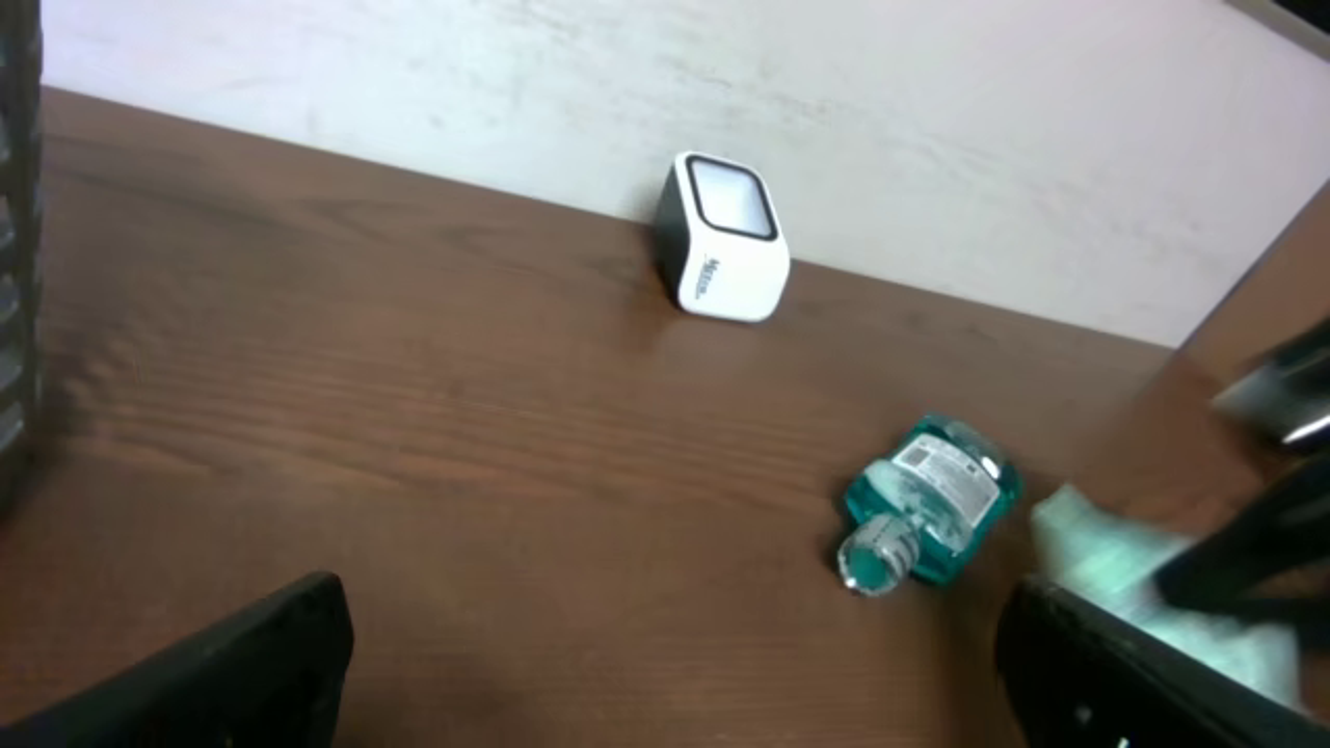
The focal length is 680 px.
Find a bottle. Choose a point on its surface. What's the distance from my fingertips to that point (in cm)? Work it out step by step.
Where the fingertips would meet: pixel (663, 614), depth ≈ 9.5 cm
Bottle: pixel (936, 491), depth ≈ 36.7 cm
Ahead = object depth - fingertip depth = 36.7 - 9.5 = 27.2 cm
Right of the fingertips ≈ 14.6 cm
Down from the fingertips ≈ 3.0 cm
Straight-line distance = √(ahead² + right² + down²) = √(27.2² + 14.6² + 3.0²) = 31.0 cm
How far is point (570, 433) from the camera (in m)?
0.36
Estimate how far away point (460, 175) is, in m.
0.55
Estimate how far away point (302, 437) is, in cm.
29.5
